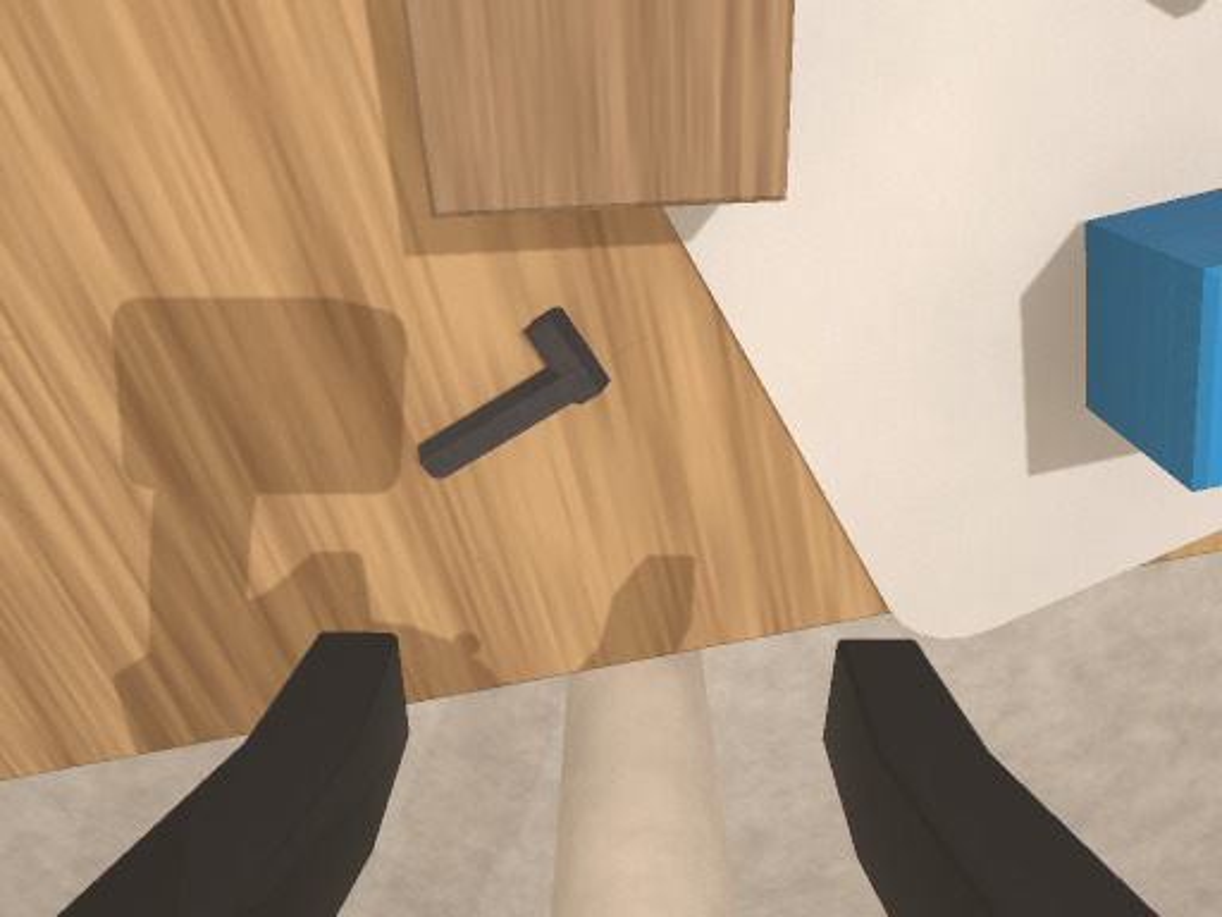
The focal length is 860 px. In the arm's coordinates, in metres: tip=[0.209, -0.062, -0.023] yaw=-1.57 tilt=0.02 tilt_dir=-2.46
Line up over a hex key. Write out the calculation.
Hex key: at (521, 402)
Spot straight below the gripper: (615, 453)
Gap right in the image ≈ -0.016 m
Gap up in the image ≈ 0.014 m
Image right, in the arm's axes = (cos(yaw), sin(yaw)) = (cos(-1.57), sin(-1.57)) = (0.001, -1.000)
Image up, in the arm's axes = (-sin(yaw), cos(yaw)) = (1.000, 0.001)
Move = gap right × image right + gap up × image up = -0.016 × (0.001, -1.000) + 0.014 × (1.000, 0.001) = (0.014, 0.016) m
New position = tip + move = (0.209, -0.062) + (0.014, 0.016) = (0.223, -0.046) m
Distance to move = √(0.014² + 0.016²) = 0.021 m
Lined up to begin with (within 0.02 m)? 0.021 ≥ 0.02, so no
